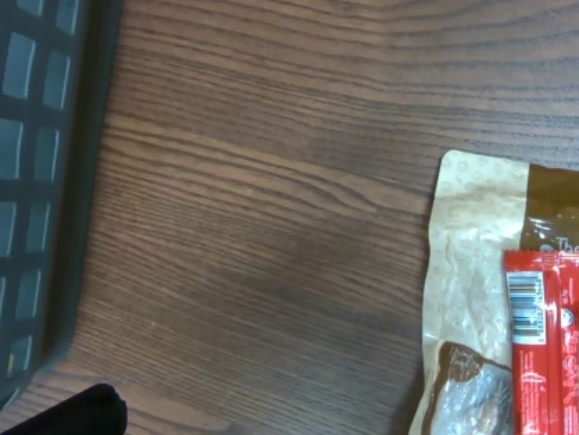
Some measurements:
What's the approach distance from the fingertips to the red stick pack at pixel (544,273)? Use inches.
4.2 inches.
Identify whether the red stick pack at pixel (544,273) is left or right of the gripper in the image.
Confirmed: right.
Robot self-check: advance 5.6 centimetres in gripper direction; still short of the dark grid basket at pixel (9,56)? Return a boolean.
True
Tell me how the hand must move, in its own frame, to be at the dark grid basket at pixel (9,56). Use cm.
Go 14.3 centimetres to the left, 6.3 centimetres up and 13.1 centimetres forward.
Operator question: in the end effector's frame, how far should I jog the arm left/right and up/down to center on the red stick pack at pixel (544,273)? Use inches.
The sideways and vertical offset from the gripper's axis to the red stick pack at pixel (544,273) is 3.4 inches to the right and 1.0 inches down.
